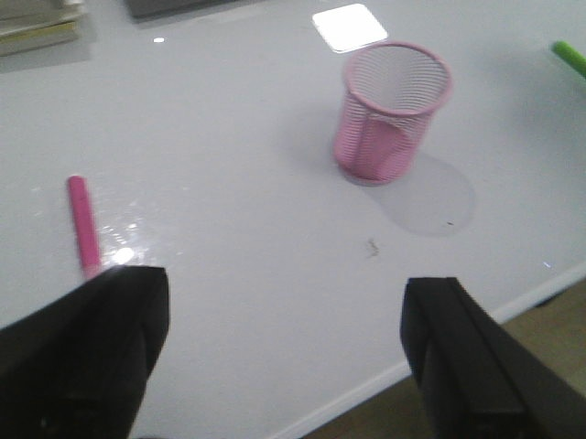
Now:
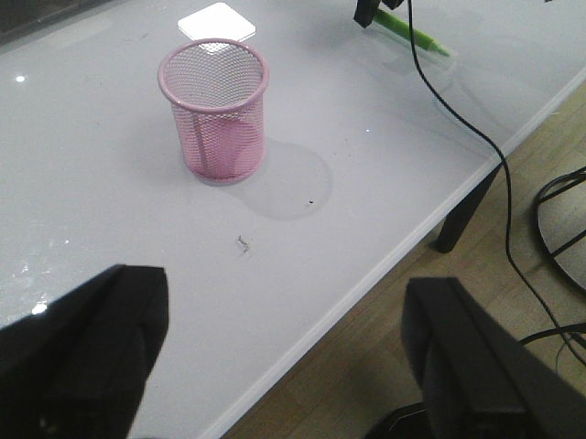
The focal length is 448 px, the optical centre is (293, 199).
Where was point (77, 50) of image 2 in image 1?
[254, 28]
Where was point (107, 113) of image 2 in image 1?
[270, 92]
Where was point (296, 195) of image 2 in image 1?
[435, 213]
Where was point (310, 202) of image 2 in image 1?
[449, 223]
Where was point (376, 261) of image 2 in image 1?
[509, 303]
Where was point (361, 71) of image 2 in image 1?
[530, 101]
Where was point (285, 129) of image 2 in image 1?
[436, 144]
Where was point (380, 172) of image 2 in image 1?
[531, 212]
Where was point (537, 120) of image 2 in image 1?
out of view
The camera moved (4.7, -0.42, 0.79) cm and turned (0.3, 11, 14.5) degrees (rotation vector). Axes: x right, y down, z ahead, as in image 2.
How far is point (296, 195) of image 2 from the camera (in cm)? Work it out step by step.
Match in image 1: (435, 213)
Lens distortion: small
Without the rotation = (435, 213) rotated by (-0.3, -11, -14.5) degrees = (345, 191)
Shift in x = 345 - 296 = 49 px
Pixels from centre = 345 - 293 = 52 px
Depth = (focal length × move right - pixels from centre × move ahead) / shift = (448 × 4.7 - 52 × 0.79) / 49 = (2105.6 - 41.08) / 49 = 2064.52 / 49 = 42.1 cm
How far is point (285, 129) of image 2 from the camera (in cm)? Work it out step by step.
Match in image 1: (436, 144)
Lens distortion: small
Without the rotation = (436, 144) rotated by (-0.3, -11, -14.5) degrees = (329, 126)
Shift in x = 329 - 285 = 44 px
Pixels from centre = 329 - 293 = 36 px
Depth = (focal length × move right - pixels from centre × move ahead) / shift = (448 × 4.7 - 36 × 0.79) / 44 = (2105.6 - 28.44) / 44 = 2077.16 / 44 = 47.2 cm
